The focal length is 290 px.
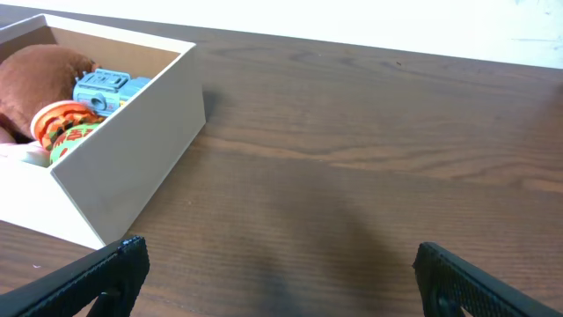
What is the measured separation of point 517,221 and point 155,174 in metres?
0.364

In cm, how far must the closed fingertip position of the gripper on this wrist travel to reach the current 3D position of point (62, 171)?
14.9

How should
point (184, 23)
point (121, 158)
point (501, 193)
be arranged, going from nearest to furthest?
point (121, 158), point (501, 193), point (184, 23)

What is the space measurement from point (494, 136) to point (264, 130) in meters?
0.317

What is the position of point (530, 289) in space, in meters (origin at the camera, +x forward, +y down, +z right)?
(0.237, 0.110, 0.211)

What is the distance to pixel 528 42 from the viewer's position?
0.538 metres

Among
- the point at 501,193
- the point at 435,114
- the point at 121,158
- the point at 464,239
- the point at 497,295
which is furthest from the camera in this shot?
the point at 435,114

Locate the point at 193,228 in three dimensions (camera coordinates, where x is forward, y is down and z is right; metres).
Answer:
(0.253, 0.063, -0.075)

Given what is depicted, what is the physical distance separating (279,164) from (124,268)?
9.45 inches

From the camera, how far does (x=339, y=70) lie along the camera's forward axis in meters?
0.489

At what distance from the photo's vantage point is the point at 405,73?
50.1cm

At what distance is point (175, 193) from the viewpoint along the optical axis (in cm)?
27.8

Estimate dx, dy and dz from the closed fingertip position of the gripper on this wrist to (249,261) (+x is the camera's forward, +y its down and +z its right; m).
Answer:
(0.141, 0.051, -0.024)

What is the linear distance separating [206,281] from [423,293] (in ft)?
0.571

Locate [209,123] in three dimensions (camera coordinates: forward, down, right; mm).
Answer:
(358, -42, -87)

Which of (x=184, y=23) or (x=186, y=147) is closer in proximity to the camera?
(x=186, y=147)

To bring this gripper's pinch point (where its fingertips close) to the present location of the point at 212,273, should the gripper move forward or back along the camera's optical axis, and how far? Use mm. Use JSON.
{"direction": "forward", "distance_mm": 131}

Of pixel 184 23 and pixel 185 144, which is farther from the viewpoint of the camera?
pixel 184 23

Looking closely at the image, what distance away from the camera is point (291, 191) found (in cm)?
29.2

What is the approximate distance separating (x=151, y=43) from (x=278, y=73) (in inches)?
8.35

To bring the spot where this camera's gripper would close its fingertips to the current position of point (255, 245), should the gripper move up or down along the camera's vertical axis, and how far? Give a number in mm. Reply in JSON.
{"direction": "down", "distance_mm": 41}

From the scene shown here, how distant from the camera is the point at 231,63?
473 millimetres

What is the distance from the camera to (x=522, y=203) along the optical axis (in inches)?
11.99

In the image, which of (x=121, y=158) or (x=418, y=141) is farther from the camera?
(x=418, y=141)

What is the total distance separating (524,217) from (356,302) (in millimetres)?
213

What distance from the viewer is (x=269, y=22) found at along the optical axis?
556 millimetres

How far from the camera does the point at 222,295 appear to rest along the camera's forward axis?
0.215 meters
